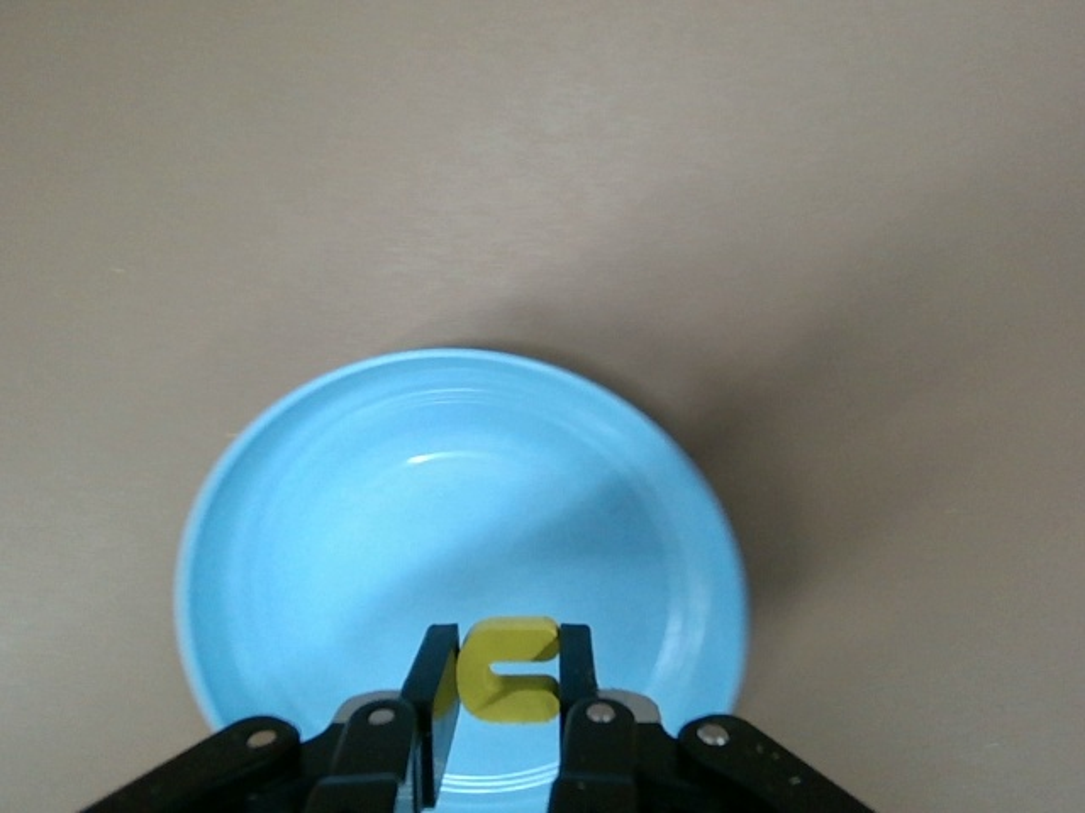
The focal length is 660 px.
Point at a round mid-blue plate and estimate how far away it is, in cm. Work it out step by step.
Position in the image: (419, 490)
Edges: (182, 545), (732, 537)
Apparent span = √((732 - 182)² + (545 - 537)²) = 550 px
Real span ≈ 18.7 cm
Distance = focal length · real span / apparent span = 660 · 18.7 / 550 = 22.4 cm
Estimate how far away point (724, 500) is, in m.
0.24
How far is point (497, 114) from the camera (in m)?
0.22
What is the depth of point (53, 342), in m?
0.24
